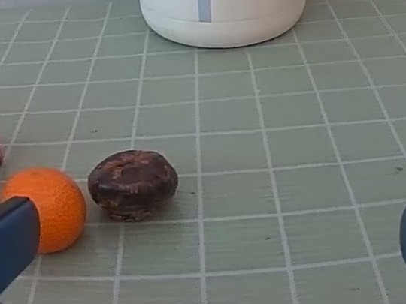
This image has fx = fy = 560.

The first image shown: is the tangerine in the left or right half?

left

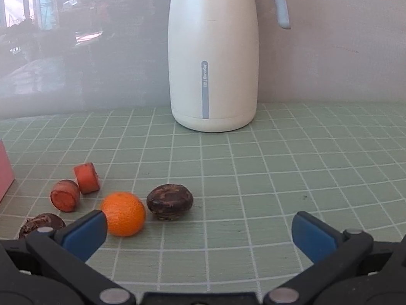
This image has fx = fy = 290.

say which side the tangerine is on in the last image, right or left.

left

